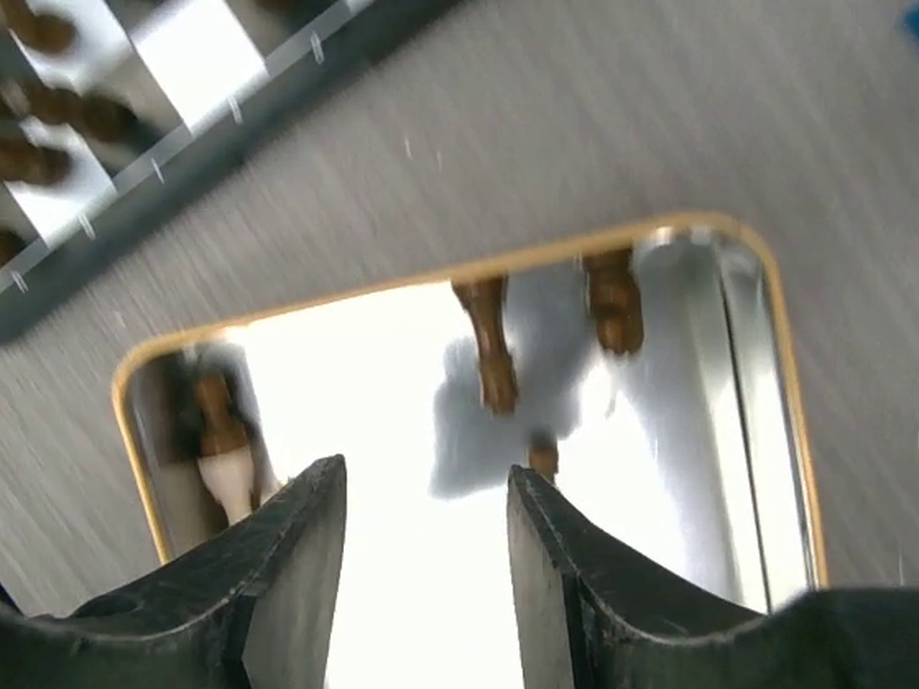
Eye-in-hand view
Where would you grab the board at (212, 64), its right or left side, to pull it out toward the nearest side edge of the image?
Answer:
left
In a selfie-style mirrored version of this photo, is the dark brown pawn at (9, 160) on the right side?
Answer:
yes
